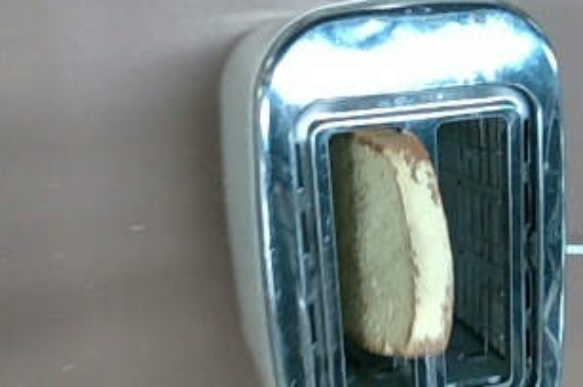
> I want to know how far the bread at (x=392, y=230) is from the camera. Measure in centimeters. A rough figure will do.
32 centimeters
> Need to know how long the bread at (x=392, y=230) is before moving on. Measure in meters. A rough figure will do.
0.10 meters
